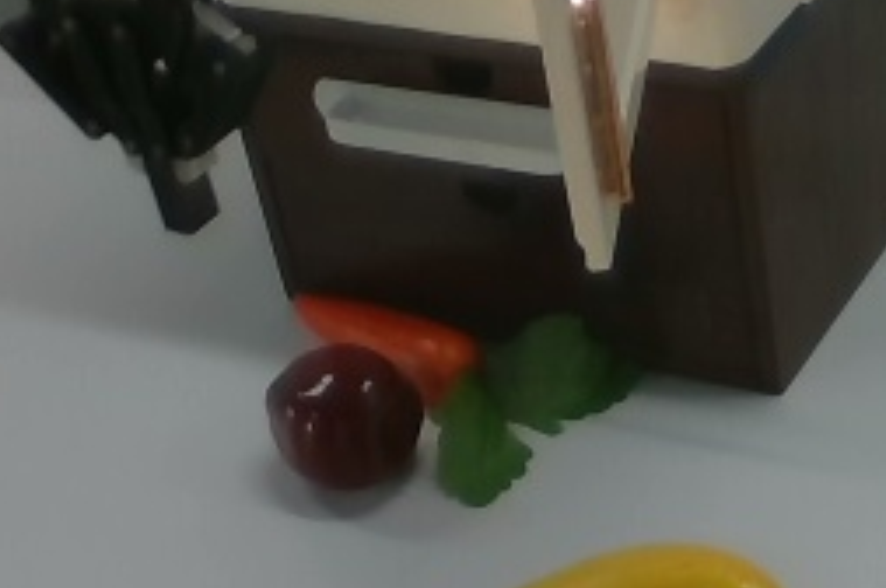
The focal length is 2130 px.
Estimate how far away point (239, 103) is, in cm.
85.2
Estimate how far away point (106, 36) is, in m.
0.827
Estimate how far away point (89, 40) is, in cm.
83.9
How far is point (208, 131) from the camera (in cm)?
84.0
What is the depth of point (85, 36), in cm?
83.7
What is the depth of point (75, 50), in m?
0.842
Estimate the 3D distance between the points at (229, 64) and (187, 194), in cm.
8.5
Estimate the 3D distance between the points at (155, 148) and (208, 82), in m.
0.053
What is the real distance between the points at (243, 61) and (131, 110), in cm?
6.1
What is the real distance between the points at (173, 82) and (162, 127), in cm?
1.9
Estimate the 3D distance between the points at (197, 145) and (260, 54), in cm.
5.0
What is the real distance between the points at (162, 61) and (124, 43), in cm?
1.7
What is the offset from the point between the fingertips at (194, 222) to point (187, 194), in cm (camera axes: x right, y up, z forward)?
0.1, 1.1, -1.9
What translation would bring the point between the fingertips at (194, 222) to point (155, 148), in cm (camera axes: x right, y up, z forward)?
-0.8, 2.9, -3.5
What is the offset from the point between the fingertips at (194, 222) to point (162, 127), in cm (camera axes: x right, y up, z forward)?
-0.3, 3.7, -4.4
